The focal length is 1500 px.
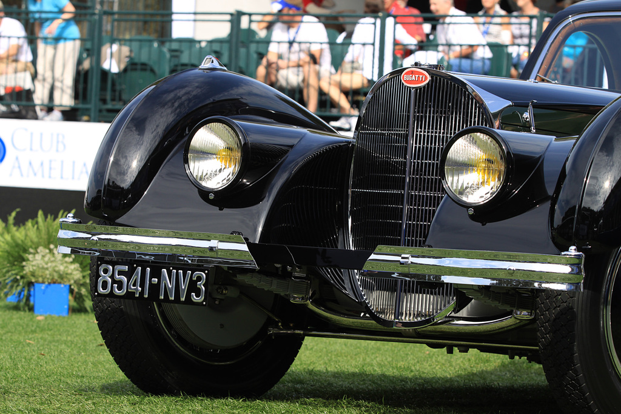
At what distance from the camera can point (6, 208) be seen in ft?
50.8

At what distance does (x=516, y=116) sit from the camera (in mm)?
5664

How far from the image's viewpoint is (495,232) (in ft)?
15.5

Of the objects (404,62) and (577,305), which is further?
(404,62)

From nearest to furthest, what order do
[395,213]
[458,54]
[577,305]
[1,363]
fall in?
1. [577,305]
2. [395,213]
3. [1,363]
4. [458,54]

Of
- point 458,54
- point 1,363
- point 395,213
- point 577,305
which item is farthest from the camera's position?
point 458,54

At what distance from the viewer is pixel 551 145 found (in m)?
4.91

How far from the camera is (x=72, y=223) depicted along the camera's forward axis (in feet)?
18.7

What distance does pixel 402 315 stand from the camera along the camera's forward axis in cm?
547

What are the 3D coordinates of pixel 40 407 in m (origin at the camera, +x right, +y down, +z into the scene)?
(-1.01, 0.75, 5.59)

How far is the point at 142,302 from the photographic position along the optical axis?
604 cm

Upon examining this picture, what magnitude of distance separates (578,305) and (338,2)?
56.3 feet

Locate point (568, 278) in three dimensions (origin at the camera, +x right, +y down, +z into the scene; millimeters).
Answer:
(733, 203, 4266)

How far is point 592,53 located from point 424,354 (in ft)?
9.53

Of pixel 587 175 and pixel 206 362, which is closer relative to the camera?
pixel 587 175

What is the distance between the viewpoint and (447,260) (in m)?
4.62

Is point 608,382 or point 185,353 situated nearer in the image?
point 608,382

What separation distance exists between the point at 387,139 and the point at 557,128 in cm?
66

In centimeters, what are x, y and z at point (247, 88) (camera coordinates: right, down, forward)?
(-27, -52, 656)

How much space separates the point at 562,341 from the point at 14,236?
967 centimetres

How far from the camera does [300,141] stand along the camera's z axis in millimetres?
5961

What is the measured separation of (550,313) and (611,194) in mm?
409

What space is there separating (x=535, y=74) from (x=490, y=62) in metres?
7.46
